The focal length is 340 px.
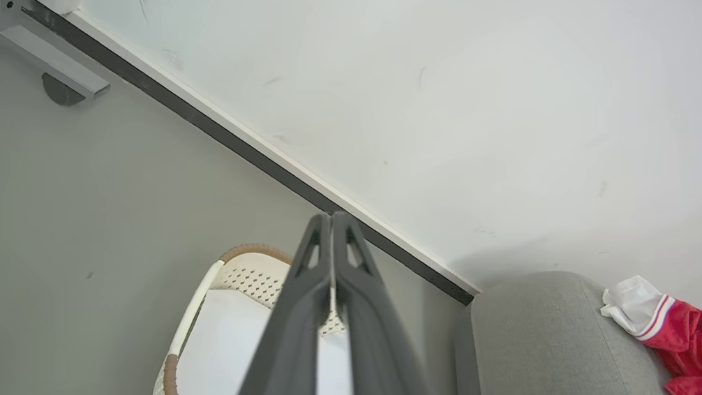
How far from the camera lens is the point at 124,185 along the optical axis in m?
0.54

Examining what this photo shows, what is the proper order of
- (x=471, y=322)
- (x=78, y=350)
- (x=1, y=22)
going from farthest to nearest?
(x=471, y=322)
(x=1, y=22)
(x=78, y=350)

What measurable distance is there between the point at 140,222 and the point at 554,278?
2.500 feet

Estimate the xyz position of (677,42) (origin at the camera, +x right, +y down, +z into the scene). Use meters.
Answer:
(0.496, -0.235, 0.526)

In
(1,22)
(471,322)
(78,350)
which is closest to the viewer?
(78,350)

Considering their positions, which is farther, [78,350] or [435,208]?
[435,208]

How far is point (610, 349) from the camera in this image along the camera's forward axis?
552 millimetres

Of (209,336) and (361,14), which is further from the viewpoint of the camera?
(361,14)

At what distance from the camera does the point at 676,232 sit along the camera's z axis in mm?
741

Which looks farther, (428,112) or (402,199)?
(402,199)

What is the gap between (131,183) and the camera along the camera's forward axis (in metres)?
0.55

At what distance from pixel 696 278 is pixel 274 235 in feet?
3.19

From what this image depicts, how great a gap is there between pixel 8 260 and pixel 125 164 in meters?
0.23

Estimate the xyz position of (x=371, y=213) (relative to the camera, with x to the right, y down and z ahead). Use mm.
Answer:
(48, 36, 815)

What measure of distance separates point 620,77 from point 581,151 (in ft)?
0.46

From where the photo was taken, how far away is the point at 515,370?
60.9 cm

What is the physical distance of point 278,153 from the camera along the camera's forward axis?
0.73 metres

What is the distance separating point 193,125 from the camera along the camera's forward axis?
2.320 ft

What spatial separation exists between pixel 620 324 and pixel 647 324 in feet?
0.12

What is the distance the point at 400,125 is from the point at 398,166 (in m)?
0.10

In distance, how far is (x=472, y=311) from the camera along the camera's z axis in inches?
30.27

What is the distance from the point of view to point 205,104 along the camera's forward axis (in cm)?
67.4

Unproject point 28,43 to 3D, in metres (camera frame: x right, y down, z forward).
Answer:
(-0.511, -0.246, 0.480)
